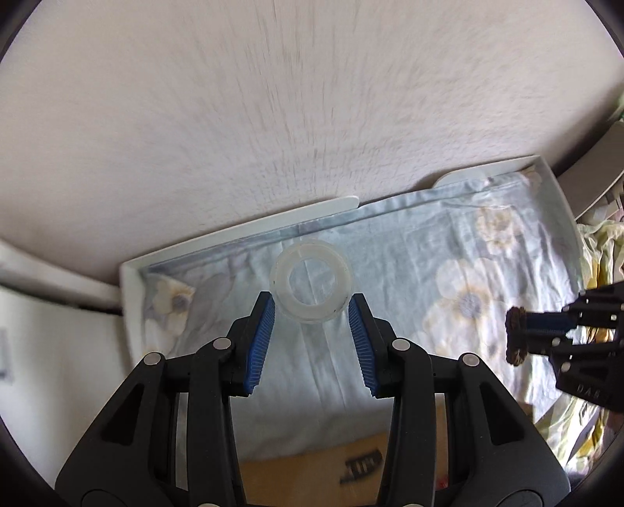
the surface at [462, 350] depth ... 0.205 meters.
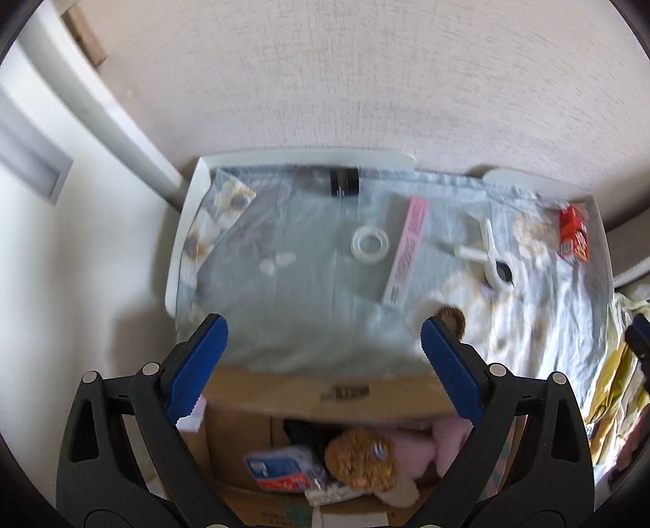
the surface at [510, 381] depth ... 0.060 meters.
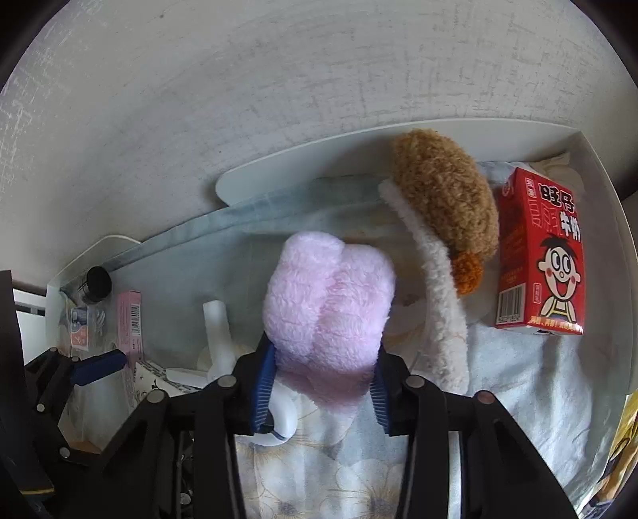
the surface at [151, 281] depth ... 0.165 meters.
